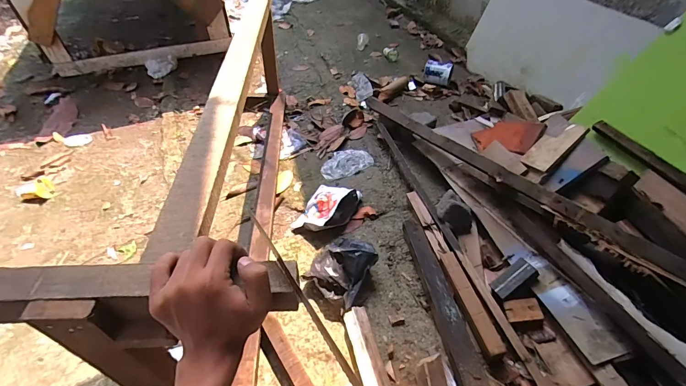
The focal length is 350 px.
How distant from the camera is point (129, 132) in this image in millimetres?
1577

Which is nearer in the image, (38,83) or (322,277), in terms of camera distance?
(322,277)

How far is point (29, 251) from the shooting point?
113.6cm

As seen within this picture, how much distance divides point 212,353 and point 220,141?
366mm

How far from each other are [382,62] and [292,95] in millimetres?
562

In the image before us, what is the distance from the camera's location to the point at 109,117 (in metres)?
1.674

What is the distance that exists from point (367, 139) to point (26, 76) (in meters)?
2.055

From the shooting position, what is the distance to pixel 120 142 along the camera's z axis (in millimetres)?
1541

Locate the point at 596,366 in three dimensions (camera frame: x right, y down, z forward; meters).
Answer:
(0.572, 0.390, 0.784)

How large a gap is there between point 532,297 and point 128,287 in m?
0.904

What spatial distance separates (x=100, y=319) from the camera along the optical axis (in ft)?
1.139

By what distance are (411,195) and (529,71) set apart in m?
0.817

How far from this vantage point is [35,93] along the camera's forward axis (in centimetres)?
180.6

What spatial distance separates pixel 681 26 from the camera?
3.003ft

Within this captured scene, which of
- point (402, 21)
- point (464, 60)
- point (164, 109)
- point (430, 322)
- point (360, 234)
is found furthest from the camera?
point (402, 21)

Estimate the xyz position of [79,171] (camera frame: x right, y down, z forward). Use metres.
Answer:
(-1.066, -0.086, 1.409)

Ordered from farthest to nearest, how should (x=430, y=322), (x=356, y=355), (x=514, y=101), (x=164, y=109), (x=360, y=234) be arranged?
(x=164, y=109), (x=514, y=101), (x=360, y=234), (x=430, y=322), (x=356, y=355)

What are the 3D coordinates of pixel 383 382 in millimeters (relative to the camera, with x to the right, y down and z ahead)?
(91, 428, 790)

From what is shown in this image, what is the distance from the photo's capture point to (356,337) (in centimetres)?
85.7

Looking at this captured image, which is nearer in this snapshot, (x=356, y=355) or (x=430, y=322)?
(x=356, y=355)

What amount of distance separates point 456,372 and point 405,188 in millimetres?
634

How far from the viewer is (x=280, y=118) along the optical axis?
1505mm

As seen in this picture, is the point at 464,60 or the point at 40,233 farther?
the point at 464,60
